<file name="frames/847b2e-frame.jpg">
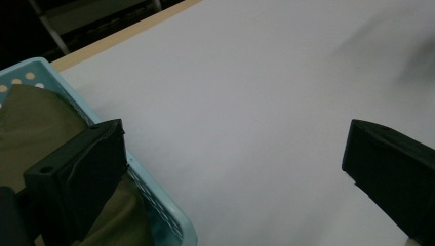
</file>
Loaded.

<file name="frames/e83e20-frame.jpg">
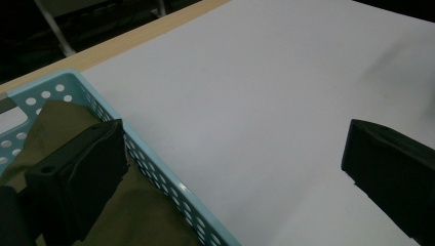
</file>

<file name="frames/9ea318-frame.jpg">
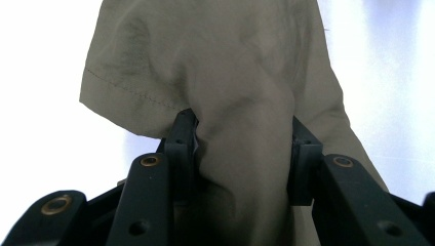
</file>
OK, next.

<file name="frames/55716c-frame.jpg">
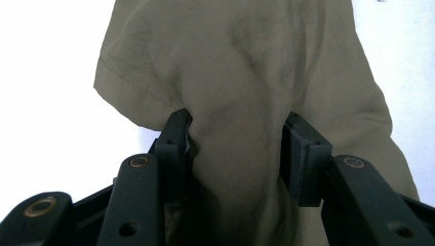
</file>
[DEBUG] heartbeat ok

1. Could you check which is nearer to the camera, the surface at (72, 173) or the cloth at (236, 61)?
The cloth at (236, 61).
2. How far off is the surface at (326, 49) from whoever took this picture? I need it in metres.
0.116 meters.
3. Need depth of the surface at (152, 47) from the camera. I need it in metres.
0.107 meters.
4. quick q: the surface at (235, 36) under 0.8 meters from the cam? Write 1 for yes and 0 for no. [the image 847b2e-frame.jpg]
1
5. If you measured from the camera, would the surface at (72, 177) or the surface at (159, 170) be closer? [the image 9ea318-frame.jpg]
The surface at (159, 170).
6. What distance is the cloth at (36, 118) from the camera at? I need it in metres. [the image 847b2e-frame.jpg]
0.196 meters.
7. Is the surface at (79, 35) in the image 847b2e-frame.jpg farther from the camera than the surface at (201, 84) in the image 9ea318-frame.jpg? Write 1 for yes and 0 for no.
1
